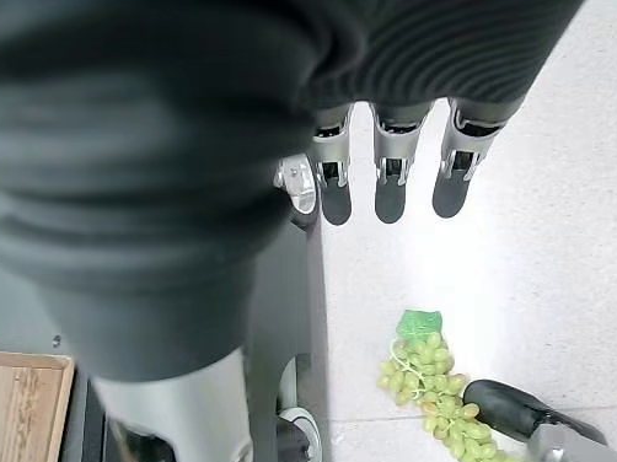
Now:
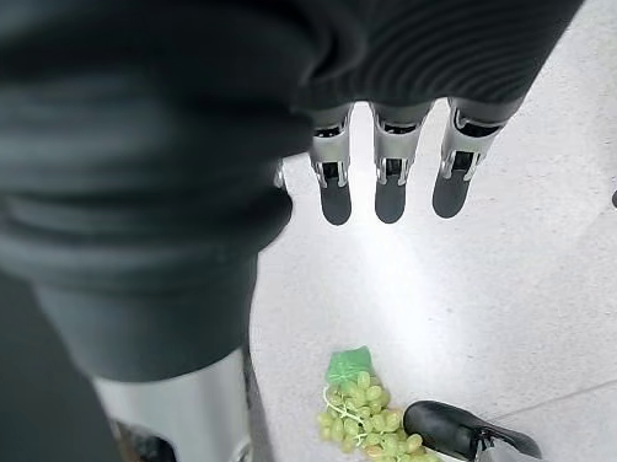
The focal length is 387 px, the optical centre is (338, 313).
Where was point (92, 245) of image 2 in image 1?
on the gripper
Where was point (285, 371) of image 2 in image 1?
[356, 319]
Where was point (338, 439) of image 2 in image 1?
[395, 390]
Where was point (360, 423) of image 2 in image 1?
[421, 379]
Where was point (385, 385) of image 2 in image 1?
[451, 352]
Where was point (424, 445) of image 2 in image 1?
[480, 420]
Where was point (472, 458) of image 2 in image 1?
[529, 437]
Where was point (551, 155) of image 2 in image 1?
out of view
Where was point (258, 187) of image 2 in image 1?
on the gripper
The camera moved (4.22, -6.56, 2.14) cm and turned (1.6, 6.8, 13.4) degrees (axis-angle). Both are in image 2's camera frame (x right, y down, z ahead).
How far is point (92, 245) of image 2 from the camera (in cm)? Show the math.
Same point in image 1: it moves with the camera, so can't triangulate
Depth by eye ≈ 5.0 cm
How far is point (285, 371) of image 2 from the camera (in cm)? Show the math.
Same point in image 1: (356, 319)
Lens distortion: small
Without the rotation = (356, 319) rotated by (-1.6, -6.8, -13.4) degrees = (313, 331)
Parallax in y = 331 − 371 = -40 px
Pixels from centre = 331 − 313 = 18 px
Depth = (focal length × move down − pixels from centre × move ahead) ÷ parallax = (387 × (-6.56) − 18 × 2.14) ÷ (-40) = (-2538.72 − 38.52) ÷ (-40) = -2577.24 ÷ (-40) = 64.4 cm
